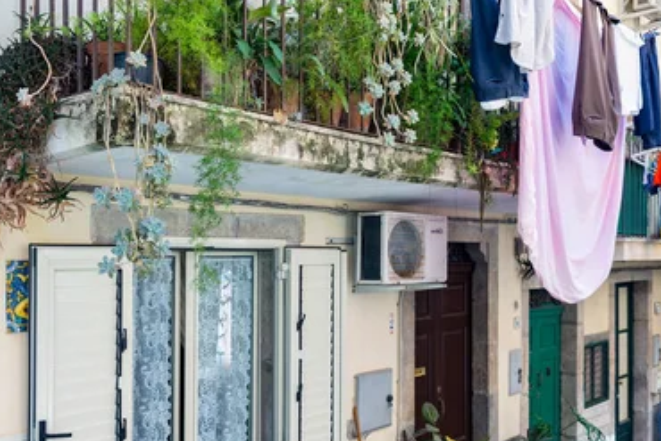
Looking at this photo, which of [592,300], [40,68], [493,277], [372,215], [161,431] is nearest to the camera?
[40,68]

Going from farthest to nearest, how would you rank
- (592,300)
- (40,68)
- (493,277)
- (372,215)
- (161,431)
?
(592,300) > (493,277) > (372,215) > (161,431) > (40,68)

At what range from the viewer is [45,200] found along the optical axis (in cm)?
378

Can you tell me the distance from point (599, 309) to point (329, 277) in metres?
5.35

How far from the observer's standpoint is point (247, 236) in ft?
16.5

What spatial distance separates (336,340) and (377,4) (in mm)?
2437

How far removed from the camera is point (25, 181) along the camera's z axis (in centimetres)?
357

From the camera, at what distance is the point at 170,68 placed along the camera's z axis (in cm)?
370

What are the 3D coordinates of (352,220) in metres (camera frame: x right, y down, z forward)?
(0.18, 0.00, 5.86)

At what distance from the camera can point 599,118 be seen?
560 cm

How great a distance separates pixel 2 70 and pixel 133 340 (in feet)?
5.44

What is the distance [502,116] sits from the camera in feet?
18.7

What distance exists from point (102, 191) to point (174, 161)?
57 cm

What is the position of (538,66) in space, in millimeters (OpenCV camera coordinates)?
(1413, -1043, 4956)

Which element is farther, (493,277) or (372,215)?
(493,277)

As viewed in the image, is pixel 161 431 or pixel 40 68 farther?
pixel 161 431

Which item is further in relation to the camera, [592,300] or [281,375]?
[592,300]

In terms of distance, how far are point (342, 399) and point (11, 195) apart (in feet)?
9.70

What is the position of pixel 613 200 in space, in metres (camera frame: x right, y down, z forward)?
(2.55, -0.18, 6.50)

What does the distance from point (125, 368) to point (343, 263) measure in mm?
1938

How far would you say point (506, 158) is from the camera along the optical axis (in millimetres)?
5901

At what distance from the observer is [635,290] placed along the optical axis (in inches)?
417

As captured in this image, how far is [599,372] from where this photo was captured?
31.4 ft
